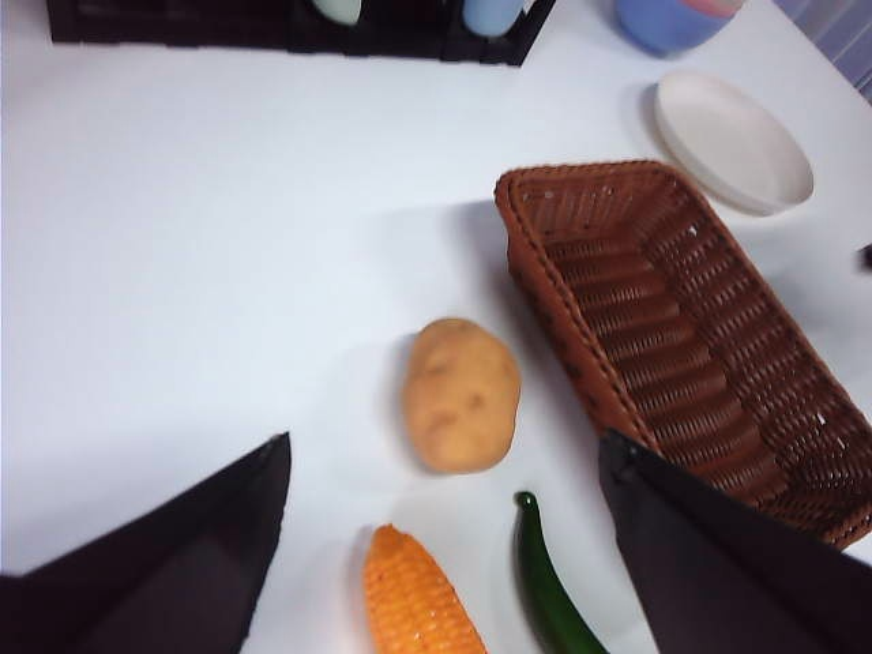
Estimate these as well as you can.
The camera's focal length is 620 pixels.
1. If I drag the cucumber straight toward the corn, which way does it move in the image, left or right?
Left
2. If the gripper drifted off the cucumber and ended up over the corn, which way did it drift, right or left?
Left
